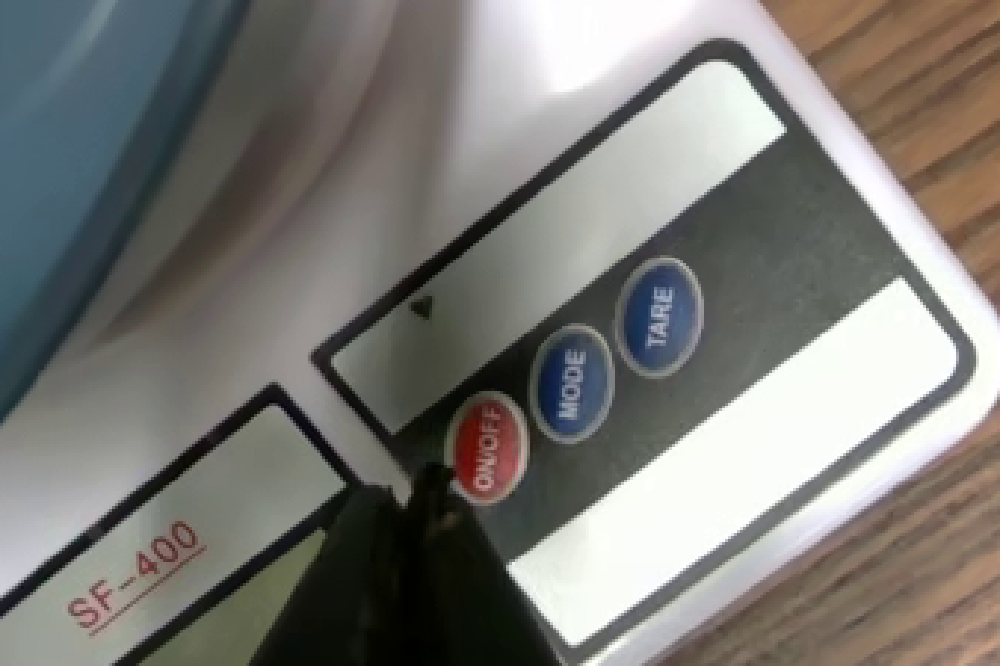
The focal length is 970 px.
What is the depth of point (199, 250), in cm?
12.5
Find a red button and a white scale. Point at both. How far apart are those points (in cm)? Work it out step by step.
Red button: at (486, 448), depth ≈ 12.8 cm
White scale: at (539, 253), depth ≈ 12.5 cm
Gap across the image ≈ 2.7 cm
Depth gap = 12.8 - 12.5 = 0.3 cm
Total distance = √(gap across the image² + depth gap²) = √(2.7² + 0.3²) = 2.7 cm
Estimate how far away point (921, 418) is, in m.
0.125
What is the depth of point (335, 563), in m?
0.075
